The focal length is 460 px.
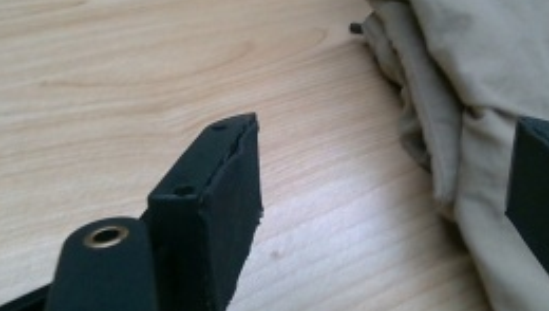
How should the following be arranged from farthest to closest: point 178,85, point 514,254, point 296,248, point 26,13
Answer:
point 26,13, point 178,85, point 296,248, point 514,254

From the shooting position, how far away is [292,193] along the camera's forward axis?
19.2cm

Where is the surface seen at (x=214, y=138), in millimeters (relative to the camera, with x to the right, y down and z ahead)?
(-11, -3, 92)

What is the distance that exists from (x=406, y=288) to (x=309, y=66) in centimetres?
12.1

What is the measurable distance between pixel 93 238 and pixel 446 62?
144 millimetres

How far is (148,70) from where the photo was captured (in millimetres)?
230

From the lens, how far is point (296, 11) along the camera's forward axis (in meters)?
0.262

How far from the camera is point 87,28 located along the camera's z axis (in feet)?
0.811

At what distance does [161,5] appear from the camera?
0.854 ft

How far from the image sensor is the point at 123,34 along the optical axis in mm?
245

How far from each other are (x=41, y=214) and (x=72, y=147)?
0.031 metres

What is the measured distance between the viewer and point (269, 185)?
194 millimetres

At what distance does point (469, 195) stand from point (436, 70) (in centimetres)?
5.8

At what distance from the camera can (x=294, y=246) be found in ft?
0.585

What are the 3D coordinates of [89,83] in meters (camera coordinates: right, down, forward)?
(-0.085, -0.034, 0.224)

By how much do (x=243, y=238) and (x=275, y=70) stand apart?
153 mm

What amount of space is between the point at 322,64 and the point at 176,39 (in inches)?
3.03

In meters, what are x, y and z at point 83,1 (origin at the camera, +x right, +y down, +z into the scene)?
(-0.103, -0.084, 0.260)

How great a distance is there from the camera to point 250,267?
0.174 meters

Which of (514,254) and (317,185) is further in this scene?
(317,185)

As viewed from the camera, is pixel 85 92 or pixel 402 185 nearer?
pixel 402 185

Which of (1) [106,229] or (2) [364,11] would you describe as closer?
(1) [106,229]

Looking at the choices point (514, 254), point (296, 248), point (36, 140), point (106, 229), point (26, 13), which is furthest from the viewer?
point (26, 13)
